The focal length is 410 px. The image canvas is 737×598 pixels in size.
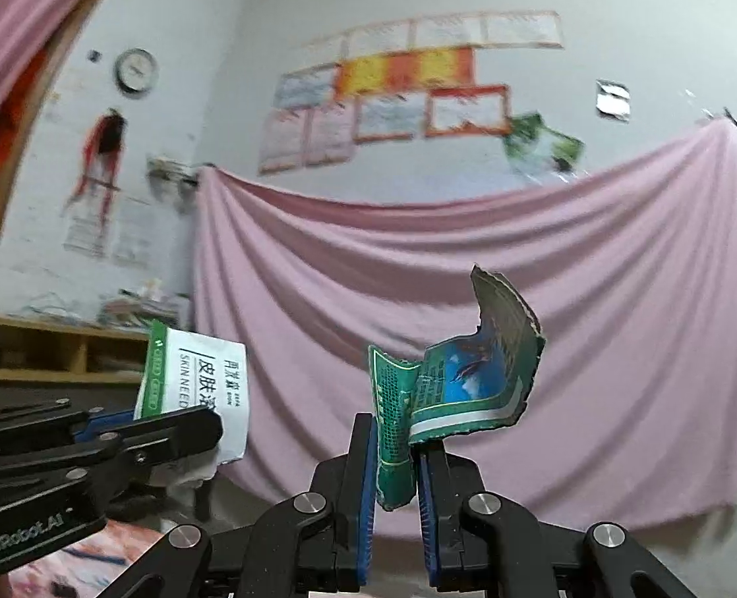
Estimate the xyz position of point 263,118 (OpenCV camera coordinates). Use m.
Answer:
(-0.443, -0.756, 1.537)

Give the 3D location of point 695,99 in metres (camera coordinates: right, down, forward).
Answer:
(1.071, -0.693, 0.894)

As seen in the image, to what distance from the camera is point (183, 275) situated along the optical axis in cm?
152.4

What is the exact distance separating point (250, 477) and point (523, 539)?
1259 millimetres

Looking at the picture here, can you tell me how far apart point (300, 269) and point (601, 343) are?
90.1 cm

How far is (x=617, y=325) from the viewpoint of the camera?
0.897m

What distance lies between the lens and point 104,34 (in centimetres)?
108.2

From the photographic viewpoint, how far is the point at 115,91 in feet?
3.955

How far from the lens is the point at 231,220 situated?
137.6 centimetres

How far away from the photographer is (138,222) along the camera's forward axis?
4.636 feet

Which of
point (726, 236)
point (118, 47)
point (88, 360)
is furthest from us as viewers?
point (118, 47)

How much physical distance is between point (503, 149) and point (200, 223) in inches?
42.24

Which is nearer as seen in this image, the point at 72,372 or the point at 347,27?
the point at 72,372

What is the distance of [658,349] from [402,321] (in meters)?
0.700

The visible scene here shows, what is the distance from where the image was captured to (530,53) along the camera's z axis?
1.142 metres

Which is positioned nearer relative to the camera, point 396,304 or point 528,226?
point 528,226

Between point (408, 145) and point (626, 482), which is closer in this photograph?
point (626, 482)

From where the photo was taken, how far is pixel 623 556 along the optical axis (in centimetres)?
5.1

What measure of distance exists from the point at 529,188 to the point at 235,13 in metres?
1.856

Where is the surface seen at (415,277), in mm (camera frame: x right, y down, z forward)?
(130, -60, 1118)

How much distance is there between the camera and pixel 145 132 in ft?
4.541

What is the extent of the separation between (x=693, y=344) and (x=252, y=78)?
77.23 inches

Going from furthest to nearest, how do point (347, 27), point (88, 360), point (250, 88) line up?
1. point (250, 88)
2. point (347, 27)
3. point (88, 360)
